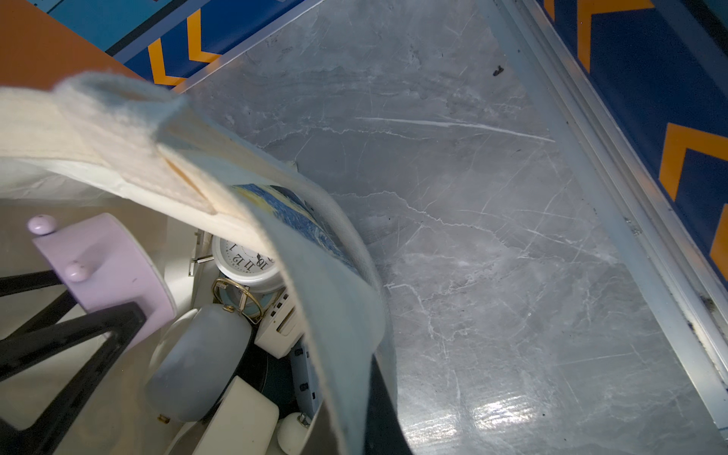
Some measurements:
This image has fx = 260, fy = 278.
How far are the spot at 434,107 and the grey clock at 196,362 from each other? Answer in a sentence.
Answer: The vector from the spot at 434,107 to the grey clock at 196,362 has a length of 13.8 inches.
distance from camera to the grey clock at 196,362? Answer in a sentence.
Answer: The depth of the grey clock at 196,362 is 8.3 inches.
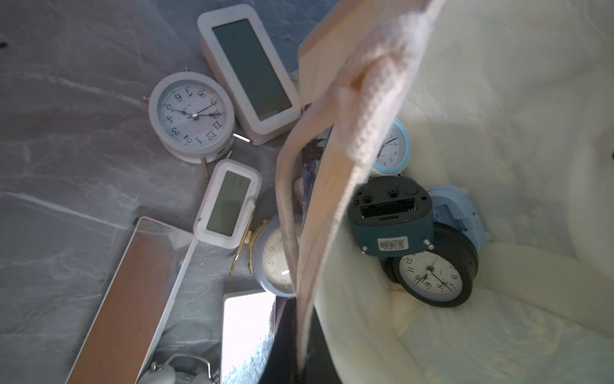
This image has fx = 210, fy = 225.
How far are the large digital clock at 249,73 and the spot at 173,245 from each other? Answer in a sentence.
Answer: The vector from the large digital clock at 249,73 to the spot at 173,245 has a length of 8.0 inches.
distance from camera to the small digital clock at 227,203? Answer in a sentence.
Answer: The depth of the small digital clock at 227,203 is 9.4 inches.
